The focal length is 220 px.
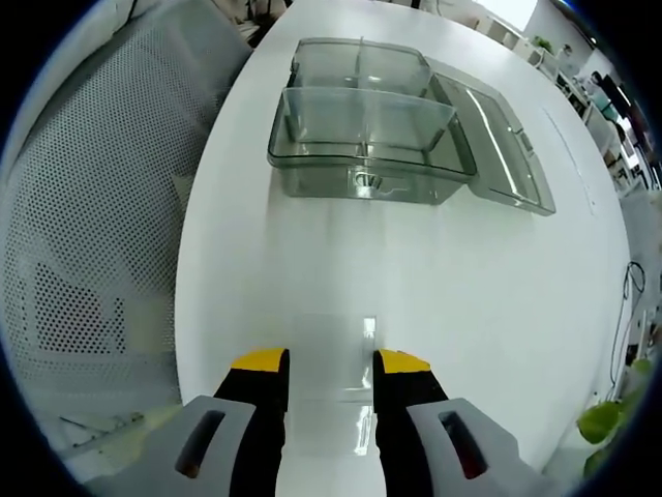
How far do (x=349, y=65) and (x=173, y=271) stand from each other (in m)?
0.244

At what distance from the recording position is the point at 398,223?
13.9cm

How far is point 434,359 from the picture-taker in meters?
0.119

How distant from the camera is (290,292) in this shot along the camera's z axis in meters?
0.128

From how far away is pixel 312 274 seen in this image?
0.428 feet

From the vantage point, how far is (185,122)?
6.01 inches

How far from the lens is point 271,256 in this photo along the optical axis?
13.2 cm

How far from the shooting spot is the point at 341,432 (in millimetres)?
108

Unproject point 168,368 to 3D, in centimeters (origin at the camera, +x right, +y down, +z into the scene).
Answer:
(-12.0, 8.4, 11.1)

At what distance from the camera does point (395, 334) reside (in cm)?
12.3

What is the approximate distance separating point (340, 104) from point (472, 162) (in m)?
0.087

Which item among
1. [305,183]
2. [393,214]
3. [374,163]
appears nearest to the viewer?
[374,163]

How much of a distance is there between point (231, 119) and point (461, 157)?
19.1cm

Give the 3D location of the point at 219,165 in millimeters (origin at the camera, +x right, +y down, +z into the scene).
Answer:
(-88, -70, 147)

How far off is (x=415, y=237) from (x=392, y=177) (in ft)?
0.157

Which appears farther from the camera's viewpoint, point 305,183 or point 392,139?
point 392,139

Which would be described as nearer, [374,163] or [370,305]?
[374,163]
